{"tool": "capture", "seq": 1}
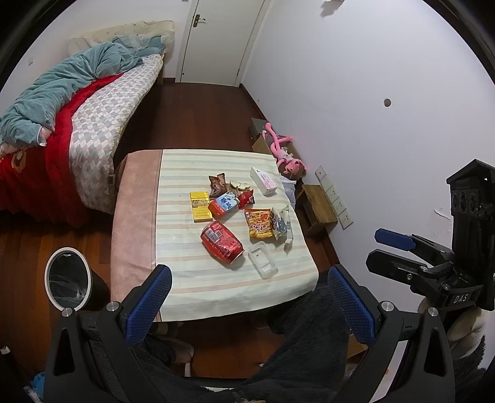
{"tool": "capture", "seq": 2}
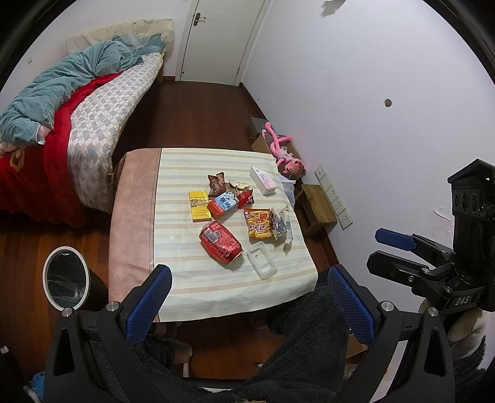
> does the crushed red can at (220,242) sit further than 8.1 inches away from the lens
Yes.
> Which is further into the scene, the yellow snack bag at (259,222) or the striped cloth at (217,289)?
The yellow snack bag.
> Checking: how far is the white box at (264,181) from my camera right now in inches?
Roughly 25.7 inches.
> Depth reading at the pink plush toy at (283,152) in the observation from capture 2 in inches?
Roughly 49.6 inches.
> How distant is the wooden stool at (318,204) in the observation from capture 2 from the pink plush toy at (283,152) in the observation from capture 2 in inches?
Roughly 17.6 inches.
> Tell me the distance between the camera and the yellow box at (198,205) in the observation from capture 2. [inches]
Roughly 21.4 inches.
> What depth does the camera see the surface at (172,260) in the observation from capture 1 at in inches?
Roughly 17.6 inches.
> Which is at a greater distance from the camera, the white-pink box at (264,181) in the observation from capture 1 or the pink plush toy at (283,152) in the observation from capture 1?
The pink plush toy.
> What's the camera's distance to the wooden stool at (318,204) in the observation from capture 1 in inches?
Roughly 42.7 inches.
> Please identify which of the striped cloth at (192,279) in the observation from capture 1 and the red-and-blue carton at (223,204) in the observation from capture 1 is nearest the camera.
The striped cloth.
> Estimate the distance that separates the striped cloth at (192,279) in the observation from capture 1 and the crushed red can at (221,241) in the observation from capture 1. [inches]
Roughly 4.8 inches.
